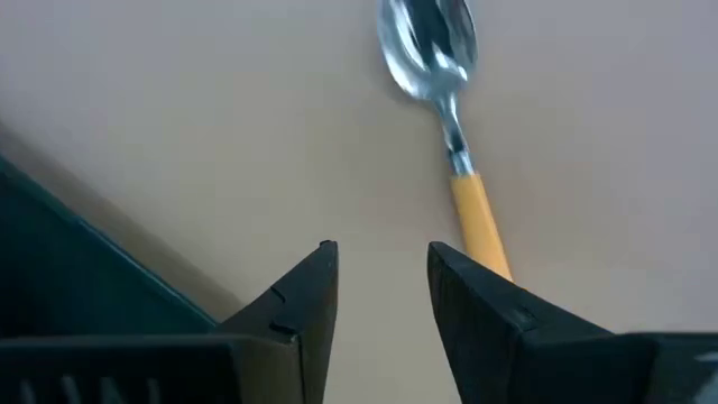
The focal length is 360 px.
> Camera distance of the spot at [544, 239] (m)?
0.161 m
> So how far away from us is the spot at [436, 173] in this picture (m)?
0.173 m
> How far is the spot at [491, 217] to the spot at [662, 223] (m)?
0.066 m
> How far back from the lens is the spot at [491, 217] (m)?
0.167 m
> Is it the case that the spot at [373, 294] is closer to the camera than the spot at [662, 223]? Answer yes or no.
No
